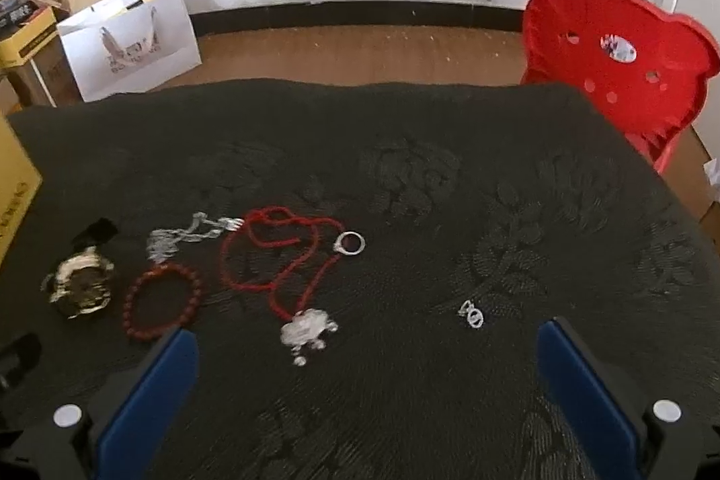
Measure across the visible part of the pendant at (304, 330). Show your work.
Real span ≈ 2.6 cm
Opposite edges: (293, 318), (320, 349)
Apparent span = √((320 − 293)² + (349 − 318)²) = 41 px
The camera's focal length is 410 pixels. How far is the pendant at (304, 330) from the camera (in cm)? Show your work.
Distance from the camera = focal length × real span / apparent span = 410 × 2.6 / 41 = 26.0 cm
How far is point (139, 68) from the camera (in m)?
1.169
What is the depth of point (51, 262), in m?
0.290
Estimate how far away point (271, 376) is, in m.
0.241
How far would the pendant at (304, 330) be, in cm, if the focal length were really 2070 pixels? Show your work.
Distance from the camera = focal length × real span / apparent span = 2070 × 2.6 / 41 = 131.3 cm
